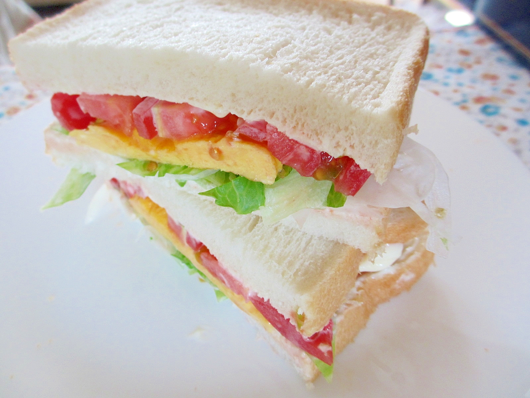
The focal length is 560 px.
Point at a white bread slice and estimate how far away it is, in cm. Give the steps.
Pixel: (315, 223)
Edges: (47, 146), (381, 236)
Apparent size = sqrt((381 - 47)**2 + (236 - 146)**2) = 346 px
Real size ~ 10.7 cm
Distance = focal length * real size / apparent size = 560 * 10.7 / 346 = 17.3 cm
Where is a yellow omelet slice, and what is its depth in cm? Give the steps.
Pixel: (187, 152)
Edges: (69, 134), (281, 164)
Apparent size = sqrt((281 - 69)**2 + (164 - 134)**2) = 214 px
Real size ~ 6.8 cm
Distance = focal length * real size / apparent size = 560 * 6.8 / 214 = 17.8 cm
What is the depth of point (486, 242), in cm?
19.4
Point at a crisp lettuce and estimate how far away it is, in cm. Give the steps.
Pixel: (249, 191)
Edges: (118, 164), (343, 204)
Apparent size = sqrt((343 - 118)**2 + (204 - 164)**2) = 229 px
Real size ~ 7.1 cm
Distance = focal length * real size / apparent size = 560 * 7.1 / 229 = 17.4 cm
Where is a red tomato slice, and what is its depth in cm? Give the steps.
Pixel: (188, 121)
Edges: (153, 118), (237, 125)
Apparent size = sqrt((237 - 153)**2 + (125 - 118)**2) = 84 px
Real size ~ 2.7 cm
Distance = focal length * real size / apparent size = 560 * 2.7 / 84 = 18.0 cm
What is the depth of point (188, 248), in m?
0.208
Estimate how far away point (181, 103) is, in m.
0.180
